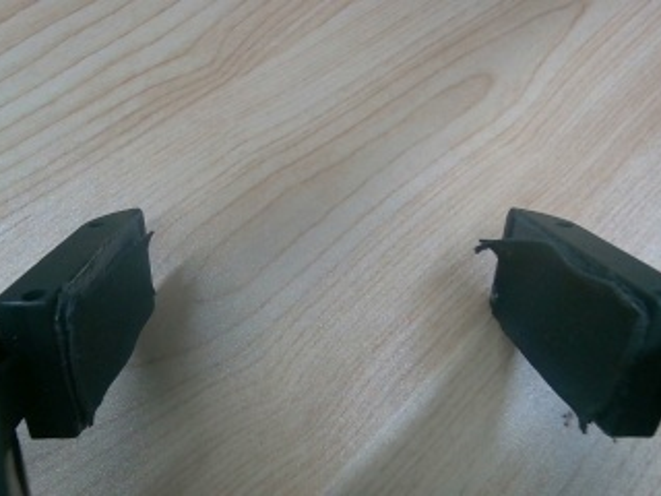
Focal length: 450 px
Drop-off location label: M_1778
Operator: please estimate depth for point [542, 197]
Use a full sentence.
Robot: From the lens, point [542, 197] is about 123 mm away.
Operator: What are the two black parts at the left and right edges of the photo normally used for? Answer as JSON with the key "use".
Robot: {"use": "gripping and holding objects"}
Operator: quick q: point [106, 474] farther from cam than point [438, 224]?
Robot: no
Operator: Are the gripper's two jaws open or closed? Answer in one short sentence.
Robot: The jaws are open, with a wide gap between them.
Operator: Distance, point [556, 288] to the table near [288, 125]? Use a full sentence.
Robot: The real-world distance between point [556, 288] and the table near [288, 125] is approximately 80 mm.
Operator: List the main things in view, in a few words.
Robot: Two black gripper fingers, a wood-grain surface
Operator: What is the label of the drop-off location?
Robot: M_1778
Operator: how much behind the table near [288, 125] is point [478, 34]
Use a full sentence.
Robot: From the camera, point [478, 34] is more distant than the table near [288, 125] by 20 mm.
